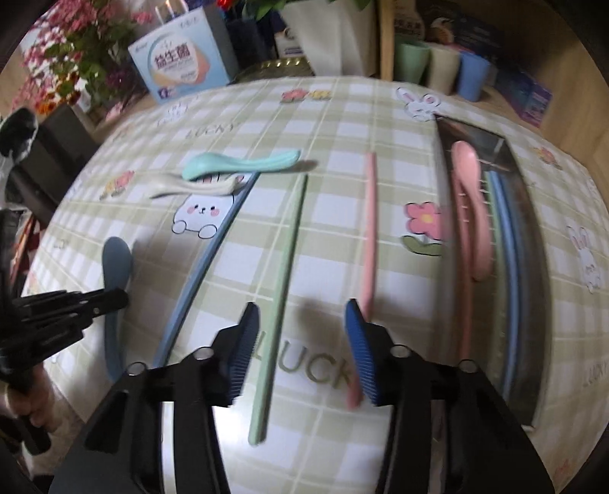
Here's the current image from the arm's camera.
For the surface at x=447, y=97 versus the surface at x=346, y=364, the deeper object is the surface at x=447, y=97.
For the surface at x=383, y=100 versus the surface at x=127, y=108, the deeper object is the surface at x=127, y=108.
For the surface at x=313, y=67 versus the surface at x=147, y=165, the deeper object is the surface at x=313, y=67.
